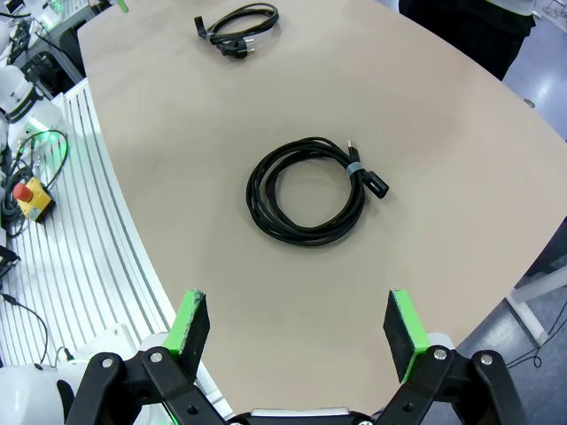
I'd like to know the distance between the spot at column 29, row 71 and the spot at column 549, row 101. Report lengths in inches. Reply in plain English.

Straight-line distance, the spot at column 29, row 71 to the spot at column 549, row 101: 142.5 inches.

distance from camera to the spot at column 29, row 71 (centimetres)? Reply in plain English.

The estimated depth of the spot at column 29, row 71 from the camera is 165.8 centimetres.

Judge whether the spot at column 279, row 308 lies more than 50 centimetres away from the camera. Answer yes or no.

No

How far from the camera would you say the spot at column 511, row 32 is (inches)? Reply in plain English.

The spot at column 511, row 32 has a depth from the camera of 20.9 inches.

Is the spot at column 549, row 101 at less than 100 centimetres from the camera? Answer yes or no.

No

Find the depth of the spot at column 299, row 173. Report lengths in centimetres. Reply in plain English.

Seen from the camera, the spot at column 299, row 173 lies at a depth of 39.3 centimetres.

